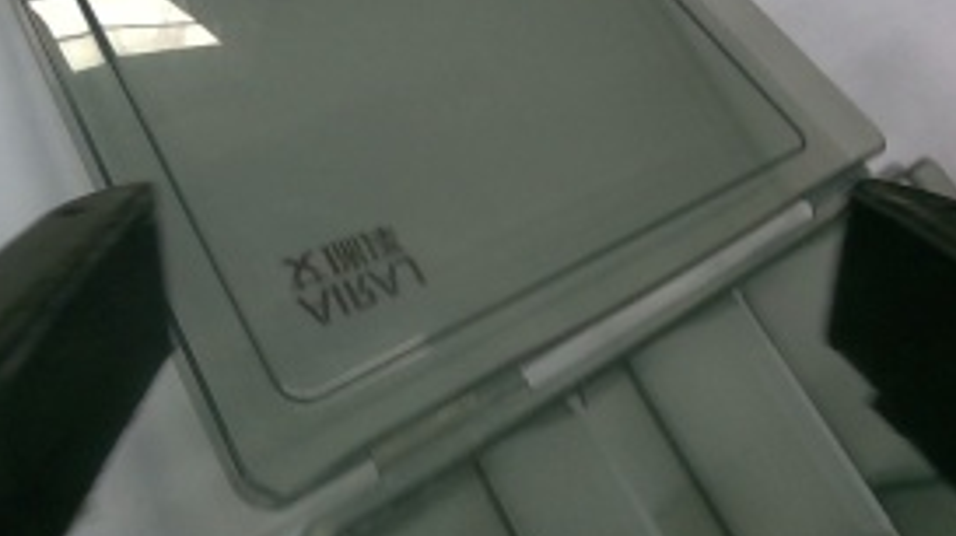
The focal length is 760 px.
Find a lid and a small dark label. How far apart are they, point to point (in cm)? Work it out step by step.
Lid: at (456, 103), depth ≈ 20.1 cm
Small dark label: at (358, 271), depth ≈ 16.6 cm
Gap in the image plane ≈ 4.6 cm
Depth gap = 20.1 − 16.6 = 3.5 cm
Total distance = √(gap in the image plane² + depth gap²) = √(4.6² + 3.5²) = 5.8 cm
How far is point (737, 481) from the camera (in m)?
0.17
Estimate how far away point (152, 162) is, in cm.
15.9
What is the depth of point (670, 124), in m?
0.23
